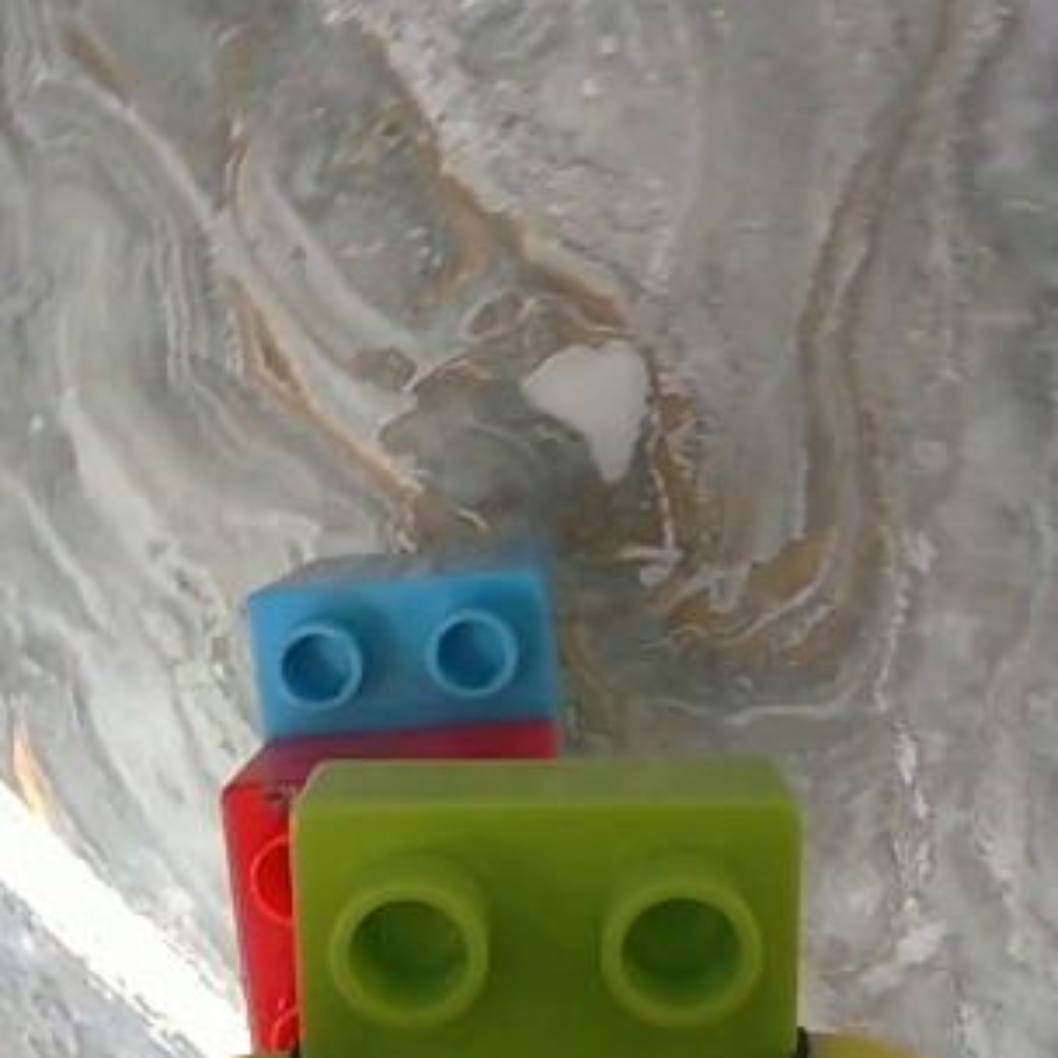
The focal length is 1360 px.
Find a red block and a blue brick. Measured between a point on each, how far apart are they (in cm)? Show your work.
Red block: pixel (262, 791), depth ≈ 12.8 cm
Blue brick: pixel (363, 642), depth ≈ 14.2 cm
Difference in the image plane ≈ 1.6 cm
Depth difference = 14.2 - 12.8 = 1.4 cm
Straight-line distance = √(difference in the image plane² + depth difference²) = √(1.6² + 1.4²) = 2.1 cm
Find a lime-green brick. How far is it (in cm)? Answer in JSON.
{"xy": [548, 948], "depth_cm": 8.3}
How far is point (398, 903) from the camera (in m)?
0.085
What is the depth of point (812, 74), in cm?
20.9
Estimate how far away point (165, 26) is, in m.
0.210
